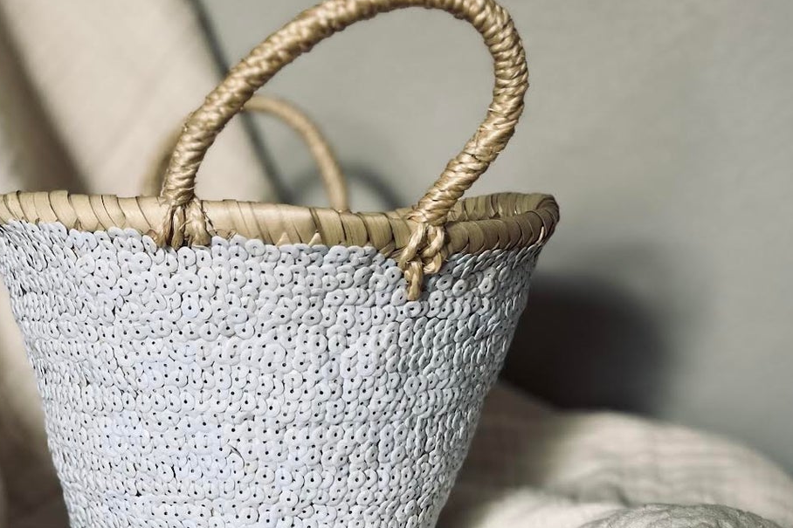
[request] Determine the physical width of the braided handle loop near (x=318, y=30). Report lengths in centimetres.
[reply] 9.9 cm
